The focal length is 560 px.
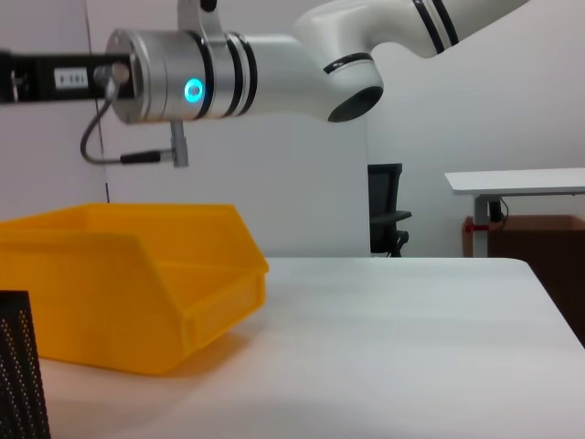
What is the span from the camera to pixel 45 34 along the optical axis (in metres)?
0.727

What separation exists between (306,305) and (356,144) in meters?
0.284

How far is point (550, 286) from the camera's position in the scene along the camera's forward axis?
2.188 metres

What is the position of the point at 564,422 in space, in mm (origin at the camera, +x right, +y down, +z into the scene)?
(175, 126, 353)

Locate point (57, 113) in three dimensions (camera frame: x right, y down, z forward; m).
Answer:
(-0.306, -0.144, 0.750)

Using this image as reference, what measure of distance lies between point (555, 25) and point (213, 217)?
2.577m

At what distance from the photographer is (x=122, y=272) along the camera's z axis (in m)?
0.426

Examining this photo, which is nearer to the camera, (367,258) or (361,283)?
(361,283)

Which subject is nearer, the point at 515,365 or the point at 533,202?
the point at 515,365

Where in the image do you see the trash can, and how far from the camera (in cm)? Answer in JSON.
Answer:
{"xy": [128, 283], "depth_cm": 42.7}

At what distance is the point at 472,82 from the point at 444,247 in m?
0.820

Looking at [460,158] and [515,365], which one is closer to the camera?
[515,365]

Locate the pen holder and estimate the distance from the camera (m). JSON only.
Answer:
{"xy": [18, 365], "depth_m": 0.303}

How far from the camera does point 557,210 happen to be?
8.639ft

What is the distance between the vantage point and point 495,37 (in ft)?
8.601

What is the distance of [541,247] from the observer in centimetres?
217.3

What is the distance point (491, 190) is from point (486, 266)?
1.389 meters

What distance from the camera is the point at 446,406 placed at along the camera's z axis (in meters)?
0.381

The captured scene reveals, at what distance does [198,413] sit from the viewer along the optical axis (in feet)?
1.275
